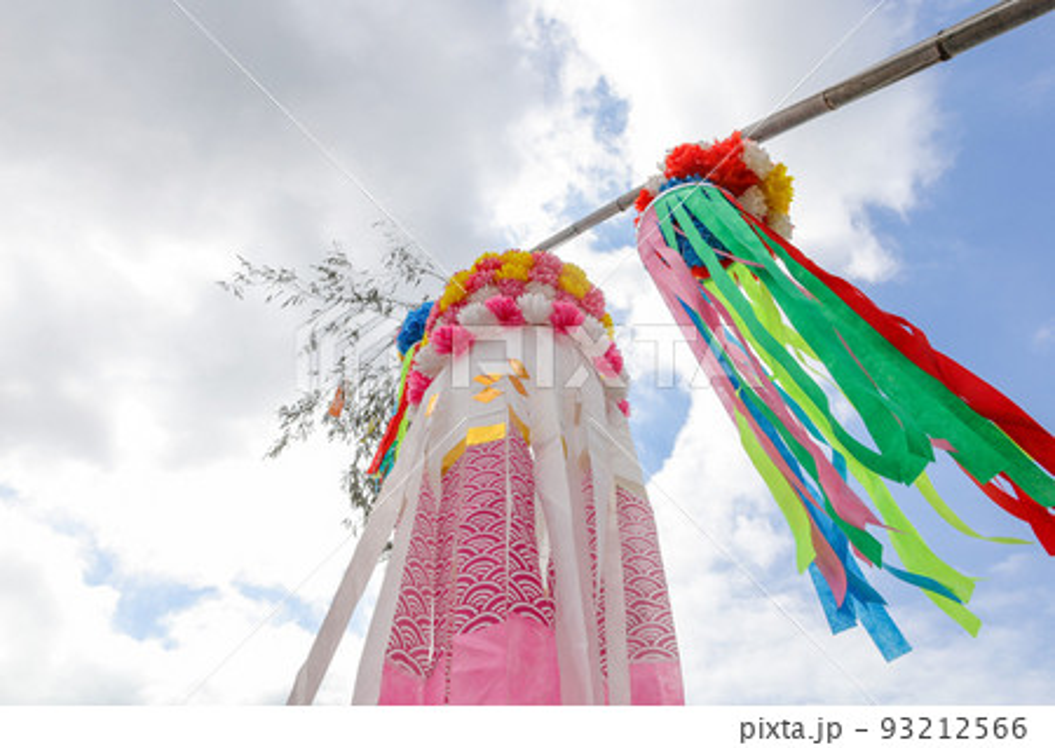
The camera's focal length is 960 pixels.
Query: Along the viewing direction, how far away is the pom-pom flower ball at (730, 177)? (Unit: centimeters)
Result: About 287.7 cm from the camera.
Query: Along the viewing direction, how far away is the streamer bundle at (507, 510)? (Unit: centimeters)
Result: About 223.0 cm from the camera.
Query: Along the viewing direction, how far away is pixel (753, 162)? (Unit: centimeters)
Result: About 287.7 cm from the camera.
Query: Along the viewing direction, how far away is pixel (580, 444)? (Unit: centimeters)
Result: About 246.3 cm from the camera.
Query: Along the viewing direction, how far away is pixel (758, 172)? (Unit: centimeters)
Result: About 287.9 cm from the camera.
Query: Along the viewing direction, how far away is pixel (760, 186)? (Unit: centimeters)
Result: About 290.0 cm from the camera.
